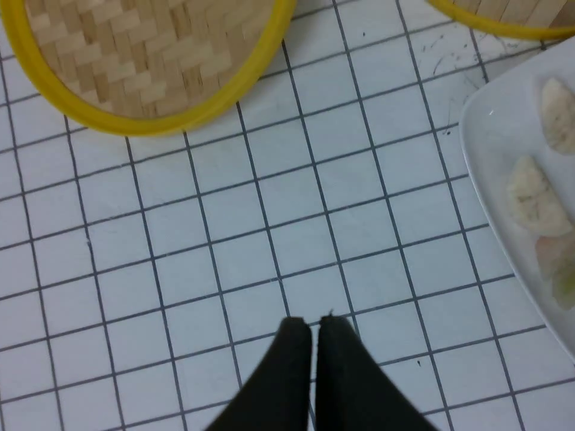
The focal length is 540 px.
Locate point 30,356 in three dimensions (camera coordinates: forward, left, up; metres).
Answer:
(0.431, 0.201, -0.111)

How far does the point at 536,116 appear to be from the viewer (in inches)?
15.50

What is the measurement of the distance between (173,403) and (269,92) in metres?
0.252

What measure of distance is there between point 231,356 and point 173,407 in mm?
58

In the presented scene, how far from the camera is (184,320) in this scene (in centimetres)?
41.8

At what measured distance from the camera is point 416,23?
1.391 feet

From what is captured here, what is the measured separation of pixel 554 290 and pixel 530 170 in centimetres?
8.4

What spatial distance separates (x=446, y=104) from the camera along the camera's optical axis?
1.355 feet

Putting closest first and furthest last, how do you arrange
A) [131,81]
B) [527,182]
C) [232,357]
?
[527,182], [232,357], [131,81]

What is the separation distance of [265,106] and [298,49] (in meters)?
0.053

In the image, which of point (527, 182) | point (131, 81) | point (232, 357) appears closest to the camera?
point (527, 182)

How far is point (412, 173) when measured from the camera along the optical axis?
41.0 centimetres

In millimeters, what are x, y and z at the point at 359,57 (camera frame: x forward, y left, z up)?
(427, -57, 125)

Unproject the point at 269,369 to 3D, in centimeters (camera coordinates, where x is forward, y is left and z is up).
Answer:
(9.0, 0.3, -2.6)

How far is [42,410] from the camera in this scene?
42.2 centimetres

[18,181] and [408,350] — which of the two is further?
[18,181]

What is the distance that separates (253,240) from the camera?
42.0 centimetres

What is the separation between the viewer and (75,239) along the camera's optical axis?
1.445 feet

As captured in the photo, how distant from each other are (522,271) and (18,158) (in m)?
0.405

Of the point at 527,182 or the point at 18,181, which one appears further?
the point at 18,181

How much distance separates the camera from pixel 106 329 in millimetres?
426

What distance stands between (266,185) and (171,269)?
0.099 metres
